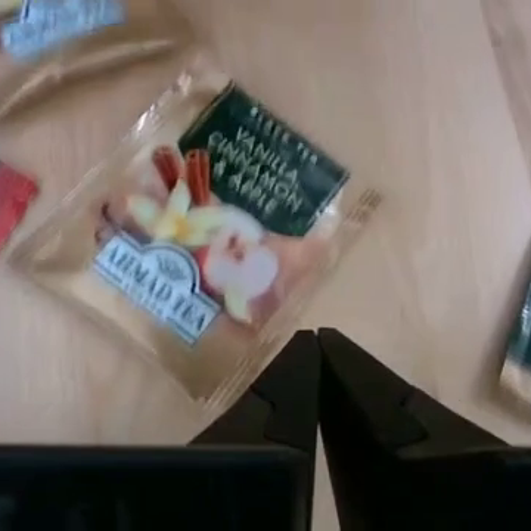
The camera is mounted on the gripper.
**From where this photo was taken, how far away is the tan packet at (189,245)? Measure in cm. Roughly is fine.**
The camera's distance to the tan packet at (189,245) comes out to 13 centimeters.

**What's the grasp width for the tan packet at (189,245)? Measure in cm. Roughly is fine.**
The tan packet at (189,245) measures 7 centimeters across.

